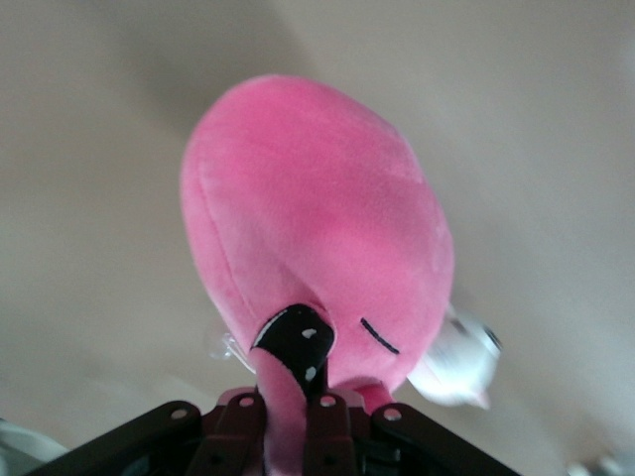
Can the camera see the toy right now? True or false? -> true
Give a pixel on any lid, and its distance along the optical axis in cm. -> not in the image
